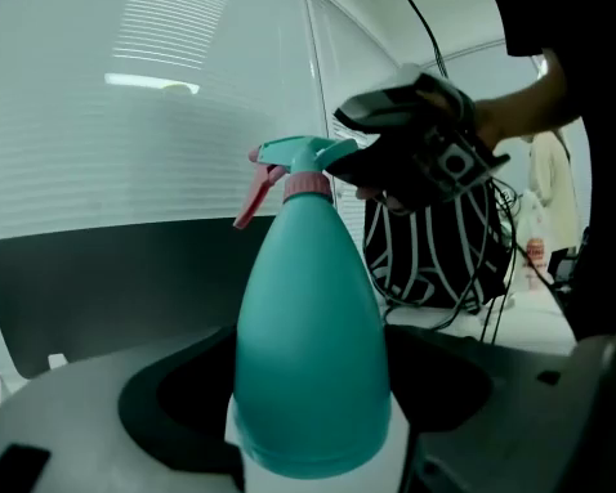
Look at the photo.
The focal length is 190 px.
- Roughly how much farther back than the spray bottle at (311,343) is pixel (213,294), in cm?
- 29.6 cm
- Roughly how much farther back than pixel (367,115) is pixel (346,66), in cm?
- 61.9 cm
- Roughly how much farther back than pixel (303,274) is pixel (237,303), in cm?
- 32.4 cm
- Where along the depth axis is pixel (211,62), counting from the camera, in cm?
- 34.8 cm
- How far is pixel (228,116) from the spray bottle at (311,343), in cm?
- 52.6 cm
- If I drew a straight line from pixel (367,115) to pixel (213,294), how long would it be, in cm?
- 38.4 cm
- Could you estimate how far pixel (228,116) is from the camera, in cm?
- 40.1 cm
